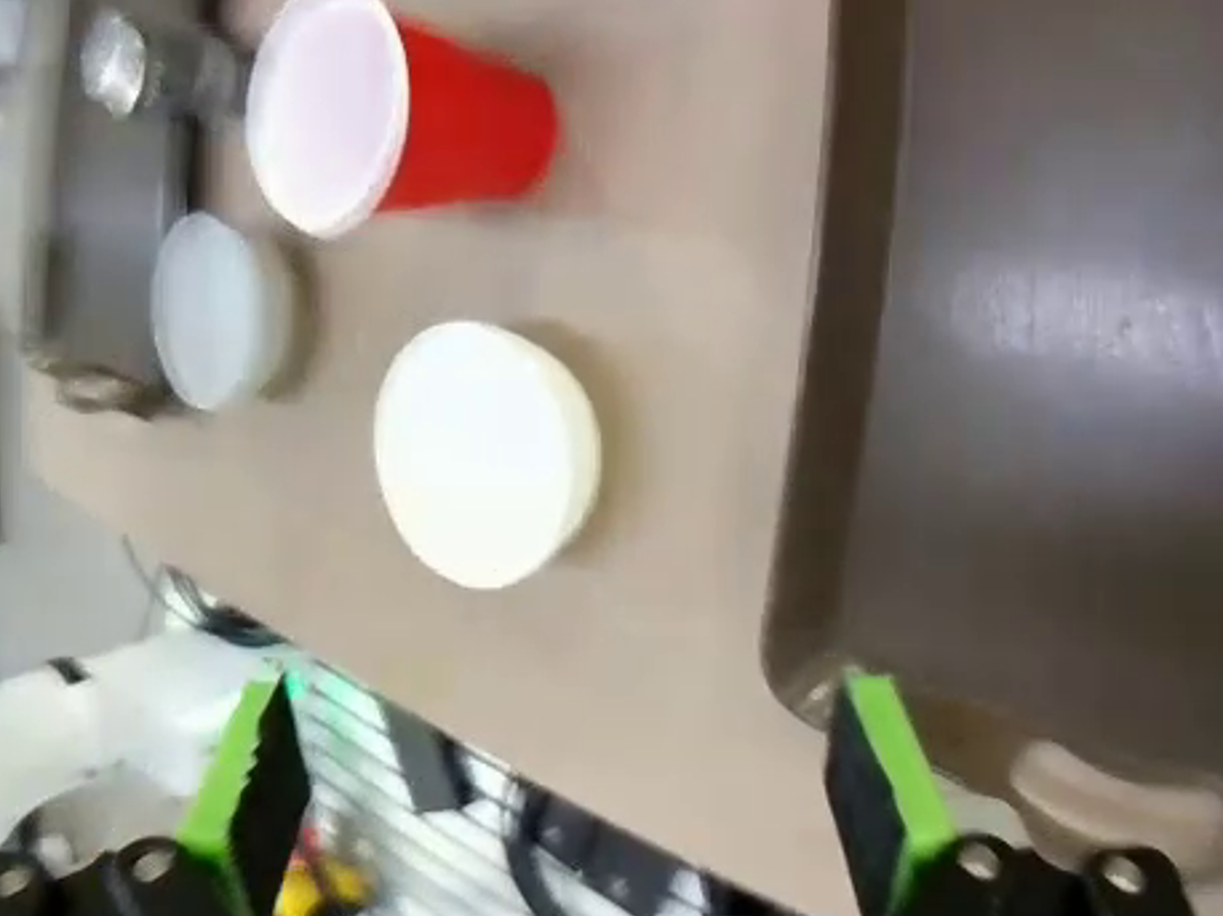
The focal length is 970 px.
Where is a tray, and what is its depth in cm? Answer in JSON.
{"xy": [1093, 466], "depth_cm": 28.4}
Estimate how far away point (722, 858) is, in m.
0.395
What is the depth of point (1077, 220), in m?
0.279
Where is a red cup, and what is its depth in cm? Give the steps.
Position in the image: (375, 118)
Opposite edges: (333, 235), (441, 39)
Size in the image = √((441 - 333)² + (235 - 39)²) = 224 px
Real size ≈ 8.6 cm
Depth = focal length × real size / size in the image = 970 × 8.6 / 224 = 37.2 cm
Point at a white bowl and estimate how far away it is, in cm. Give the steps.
Position in the image: (222, 300)
Opposite edges: (222, 222), (222, 407)
Size in the image = 407 - 222 = 185 px
Real size ≈ 10.7 cm
Depth = focal length × real size / size in the image = 970 × 10.7 / 185 = 56.1 cm
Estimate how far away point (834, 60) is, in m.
0.302
